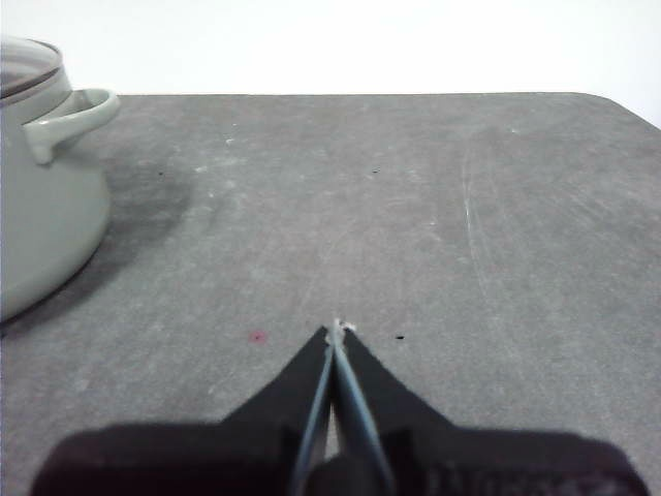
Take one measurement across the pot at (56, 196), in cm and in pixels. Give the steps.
Real size ≈ 15.2 cm
Edges: (59, 55), (59, 284)
Size in pixels = 284 - 55 = 229 px
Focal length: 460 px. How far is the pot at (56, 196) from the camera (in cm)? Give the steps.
Distance from the camera = focal length × real size / size in pixels = 460 × 15.2 / 229 = 30.5 cm
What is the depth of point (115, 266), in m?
0.354
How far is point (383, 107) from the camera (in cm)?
66.1
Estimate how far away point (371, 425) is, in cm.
7.9
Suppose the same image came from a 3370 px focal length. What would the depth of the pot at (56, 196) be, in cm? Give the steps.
Distance from the camera = focal length × real size / size in pixels = 3370 × 15.2 / 229 = 223.7 cm
